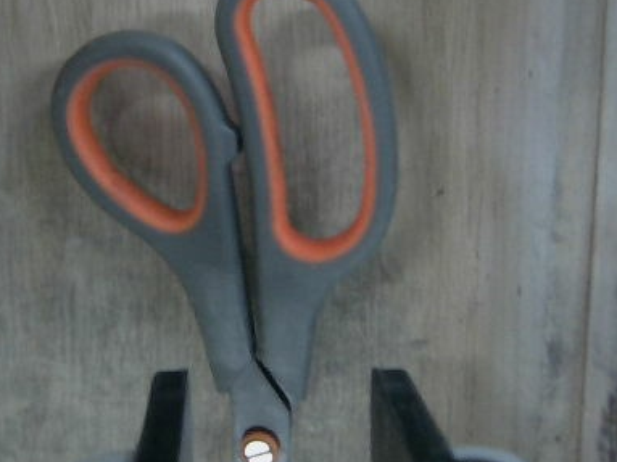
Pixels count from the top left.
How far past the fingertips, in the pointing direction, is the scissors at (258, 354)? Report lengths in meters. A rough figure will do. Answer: 0.04 meters
